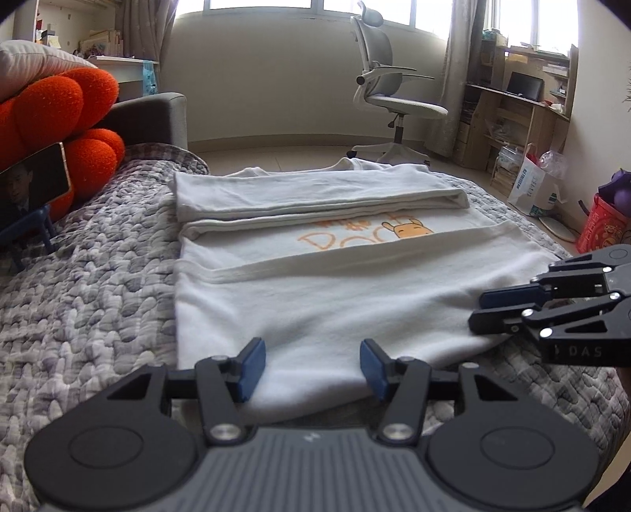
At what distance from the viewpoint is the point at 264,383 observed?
0.140 metres

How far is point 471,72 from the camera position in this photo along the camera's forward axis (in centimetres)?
169.0

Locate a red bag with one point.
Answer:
[599,224]

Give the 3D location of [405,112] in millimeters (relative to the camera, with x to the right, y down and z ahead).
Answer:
(529, -925, 1402)

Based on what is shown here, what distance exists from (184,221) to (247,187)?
96mm

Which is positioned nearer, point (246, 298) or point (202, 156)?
point (246, 298)

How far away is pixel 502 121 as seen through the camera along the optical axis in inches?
68.60

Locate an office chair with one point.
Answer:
(390, 98)

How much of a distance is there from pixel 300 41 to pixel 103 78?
1828 mm

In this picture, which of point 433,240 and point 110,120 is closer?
point 433,240

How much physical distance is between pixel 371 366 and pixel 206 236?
193 mm

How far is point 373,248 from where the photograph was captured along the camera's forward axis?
0.241m

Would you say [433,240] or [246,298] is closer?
[246,298]

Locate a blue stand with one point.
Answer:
(44, 220)

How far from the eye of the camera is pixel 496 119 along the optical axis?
1.776 meters

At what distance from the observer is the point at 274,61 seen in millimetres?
1621

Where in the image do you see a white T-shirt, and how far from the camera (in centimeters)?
(315,299), 20.2 centimeters

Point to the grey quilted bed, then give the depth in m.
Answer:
[99,275], 0.212 m

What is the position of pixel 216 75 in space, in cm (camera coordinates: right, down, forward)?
(-64.4, -138.5, 158.8)

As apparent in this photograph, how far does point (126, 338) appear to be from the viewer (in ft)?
0.538

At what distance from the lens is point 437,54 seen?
5.574 ft

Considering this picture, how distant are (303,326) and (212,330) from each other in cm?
5.5

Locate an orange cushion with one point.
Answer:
[51,102]
